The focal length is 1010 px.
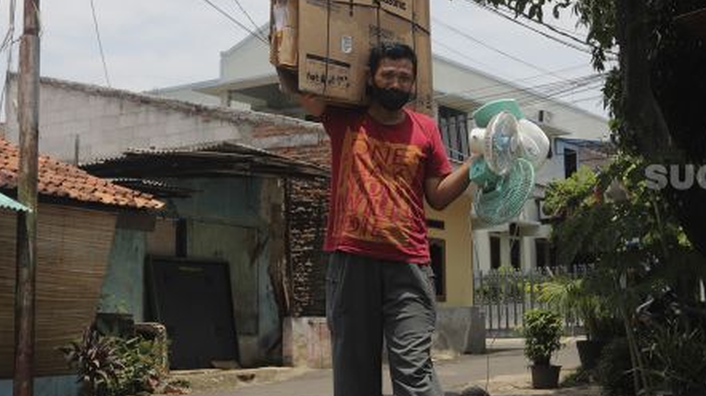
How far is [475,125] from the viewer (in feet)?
12.6

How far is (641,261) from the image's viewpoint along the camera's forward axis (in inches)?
283

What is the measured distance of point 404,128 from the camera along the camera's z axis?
3960mm

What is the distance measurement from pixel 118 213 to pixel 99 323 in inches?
60.0

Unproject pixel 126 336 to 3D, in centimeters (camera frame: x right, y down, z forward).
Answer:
(-284, 174, 1287)

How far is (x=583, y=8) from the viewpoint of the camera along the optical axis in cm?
1063

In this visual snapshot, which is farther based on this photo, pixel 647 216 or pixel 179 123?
pixel 179 123

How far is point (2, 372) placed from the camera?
464 inches

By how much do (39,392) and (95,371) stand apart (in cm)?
71

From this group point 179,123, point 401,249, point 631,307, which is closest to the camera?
point 401,249

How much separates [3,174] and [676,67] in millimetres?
6926

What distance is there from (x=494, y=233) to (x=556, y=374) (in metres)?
19.4

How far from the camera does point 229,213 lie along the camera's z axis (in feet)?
55.3

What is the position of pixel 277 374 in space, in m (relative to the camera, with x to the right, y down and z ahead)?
(-1.15, 2.69, 15.55)

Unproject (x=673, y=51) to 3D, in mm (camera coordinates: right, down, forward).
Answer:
(2792, -1274, 8744)

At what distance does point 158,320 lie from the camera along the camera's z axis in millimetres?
15136

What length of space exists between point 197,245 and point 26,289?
664cm

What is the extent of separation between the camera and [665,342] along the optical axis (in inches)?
276

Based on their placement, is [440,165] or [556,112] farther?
[556,112]

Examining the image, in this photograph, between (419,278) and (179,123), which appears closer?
(419,278)

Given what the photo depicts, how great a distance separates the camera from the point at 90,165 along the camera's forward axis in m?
15.2

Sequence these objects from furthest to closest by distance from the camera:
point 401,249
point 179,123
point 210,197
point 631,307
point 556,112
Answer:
1. point 556,112
2. point 179,123
3. point 210,197
4. point 631,307
5. point 401,249

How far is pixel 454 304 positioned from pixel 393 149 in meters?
18.6
